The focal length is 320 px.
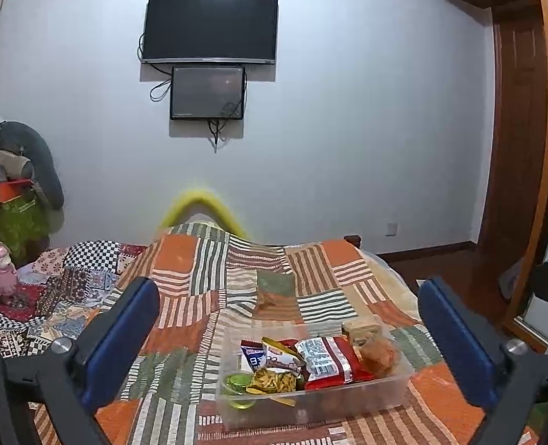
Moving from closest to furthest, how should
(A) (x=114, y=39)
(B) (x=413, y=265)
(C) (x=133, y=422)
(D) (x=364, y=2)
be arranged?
(C) (x=133, y=422)
(A) (x=114, y=39)
(D) (x=364, y=2)
(B) (x=413, y=265)

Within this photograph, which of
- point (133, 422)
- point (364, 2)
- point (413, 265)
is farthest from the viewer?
point (413, 265)

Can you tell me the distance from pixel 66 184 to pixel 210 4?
1.32 metres

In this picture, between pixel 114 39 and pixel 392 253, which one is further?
pixel 392 253

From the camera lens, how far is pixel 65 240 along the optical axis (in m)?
1.66

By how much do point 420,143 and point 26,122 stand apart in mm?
2551

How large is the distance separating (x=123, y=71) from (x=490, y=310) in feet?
8.19

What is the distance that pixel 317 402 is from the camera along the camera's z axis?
1.139ft

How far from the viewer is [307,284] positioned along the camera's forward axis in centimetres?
86.2

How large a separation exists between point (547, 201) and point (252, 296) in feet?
4.19

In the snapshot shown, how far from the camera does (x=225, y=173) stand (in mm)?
1736

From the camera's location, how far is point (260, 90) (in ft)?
5.32

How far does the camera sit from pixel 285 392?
1.119 feet

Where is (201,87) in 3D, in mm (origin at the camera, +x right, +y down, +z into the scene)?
(-382, -692, 1487)

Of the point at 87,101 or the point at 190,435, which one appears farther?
the point at 87,101

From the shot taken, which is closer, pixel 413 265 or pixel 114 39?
pixel 114 39

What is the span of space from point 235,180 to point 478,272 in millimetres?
1816

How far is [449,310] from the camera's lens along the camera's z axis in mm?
89

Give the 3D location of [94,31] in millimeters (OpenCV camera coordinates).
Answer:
(-1051, -1045, 1322)

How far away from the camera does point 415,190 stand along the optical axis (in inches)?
79.26

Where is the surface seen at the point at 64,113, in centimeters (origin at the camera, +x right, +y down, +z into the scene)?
(-122.2, -58.6, 143.5)

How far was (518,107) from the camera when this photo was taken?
5.283 feet

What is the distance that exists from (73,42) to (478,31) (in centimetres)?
284.0
